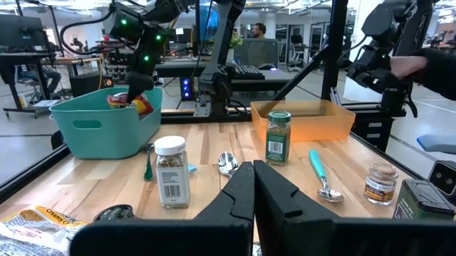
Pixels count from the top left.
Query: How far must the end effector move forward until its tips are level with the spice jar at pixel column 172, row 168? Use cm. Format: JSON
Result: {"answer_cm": 19.9}
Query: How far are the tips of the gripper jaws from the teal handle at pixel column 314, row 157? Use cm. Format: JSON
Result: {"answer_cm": 41.1}
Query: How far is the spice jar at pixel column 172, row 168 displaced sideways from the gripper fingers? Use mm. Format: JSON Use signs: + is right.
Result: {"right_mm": -95}
